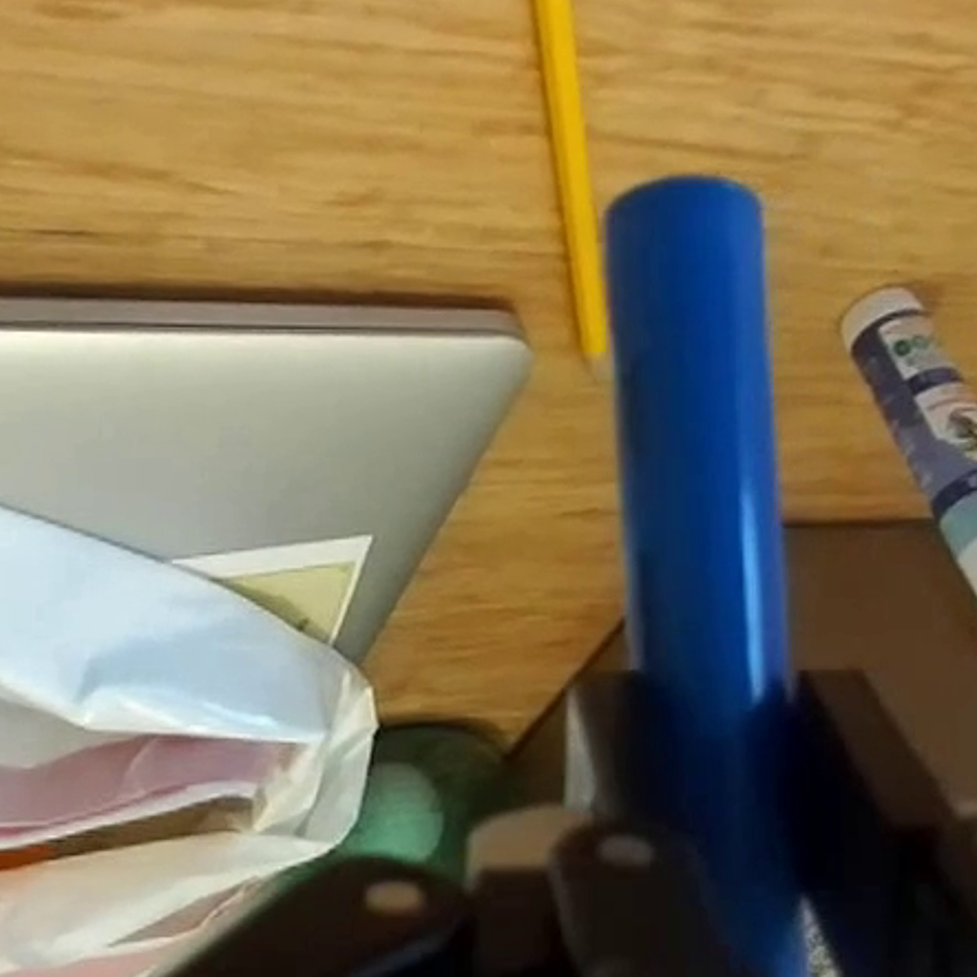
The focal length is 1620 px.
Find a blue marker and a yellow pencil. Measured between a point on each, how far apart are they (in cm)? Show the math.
Blue marker: pixel (692, 425), depth ≈ 16.1 cm
Yellow pencil: pixel (569, 129), depth ≈ 34.7 cm
Difference in the image plane ≈ 8.3 cm
Depth difference = 34.7 - 16.1 = 18.6 cm
Total distance = √(difference in the image plane² + depth difference²) = √(8.3² + 18.6²) = 20.4 cm
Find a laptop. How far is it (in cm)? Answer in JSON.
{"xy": [155, 396], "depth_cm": 36.8}
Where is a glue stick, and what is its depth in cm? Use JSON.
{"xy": [951, 449], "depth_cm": 42.3}
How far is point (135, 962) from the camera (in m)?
0.520
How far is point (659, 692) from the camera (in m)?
0.156
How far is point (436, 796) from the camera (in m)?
0.600
